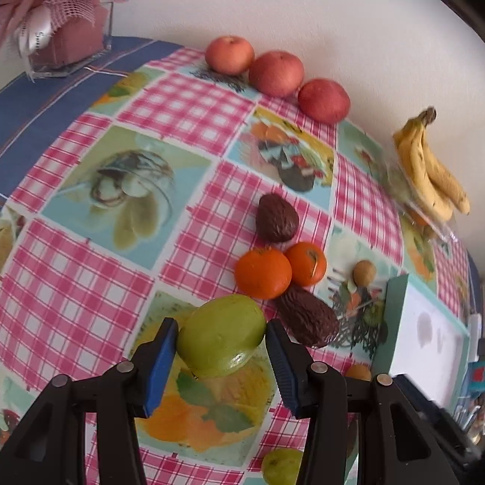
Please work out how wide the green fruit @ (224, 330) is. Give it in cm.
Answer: 4.6
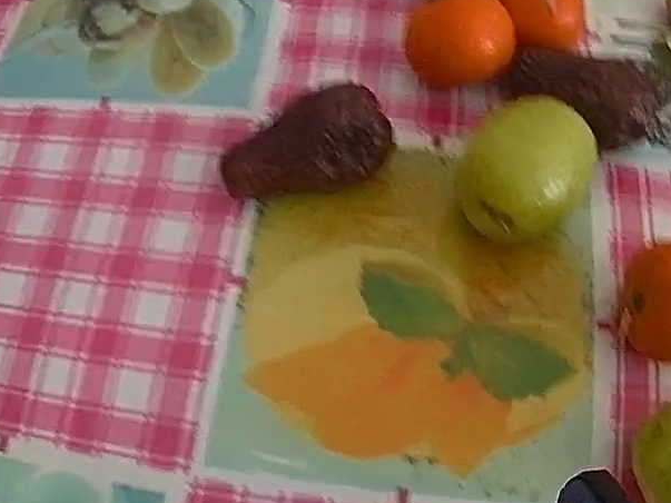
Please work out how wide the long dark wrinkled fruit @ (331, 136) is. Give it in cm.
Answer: 2.8
